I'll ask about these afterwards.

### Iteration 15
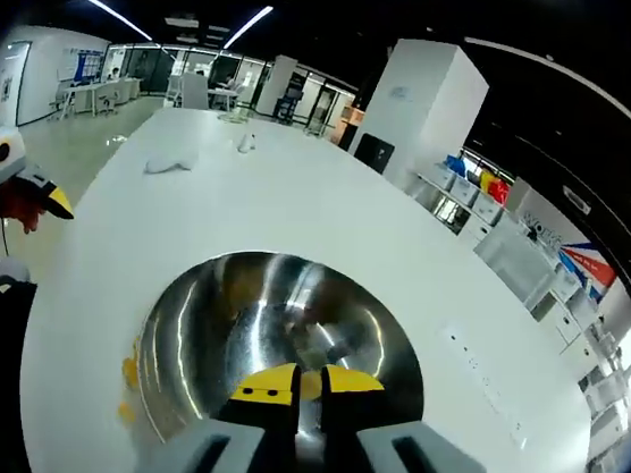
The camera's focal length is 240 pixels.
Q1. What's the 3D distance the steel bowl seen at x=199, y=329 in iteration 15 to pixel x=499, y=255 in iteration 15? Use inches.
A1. 53.9 inches.


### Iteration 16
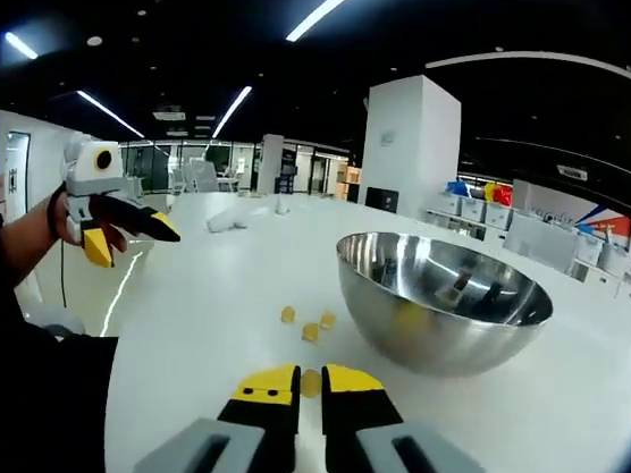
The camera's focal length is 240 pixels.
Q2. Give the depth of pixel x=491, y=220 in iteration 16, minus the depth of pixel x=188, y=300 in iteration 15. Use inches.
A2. 70.4 inches.

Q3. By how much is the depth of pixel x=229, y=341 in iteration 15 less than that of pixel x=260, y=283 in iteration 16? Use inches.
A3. 6.4 inches.

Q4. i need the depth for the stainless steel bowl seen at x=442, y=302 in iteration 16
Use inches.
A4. 8.3 inches.

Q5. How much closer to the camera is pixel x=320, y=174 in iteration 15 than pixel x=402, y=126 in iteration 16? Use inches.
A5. 78.7 inches.

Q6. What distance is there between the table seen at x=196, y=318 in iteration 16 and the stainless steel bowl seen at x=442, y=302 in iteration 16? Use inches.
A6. 9.9 inches.

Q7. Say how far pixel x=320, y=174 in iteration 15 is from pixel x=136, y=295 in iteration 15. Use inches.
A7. 28.1 inches.

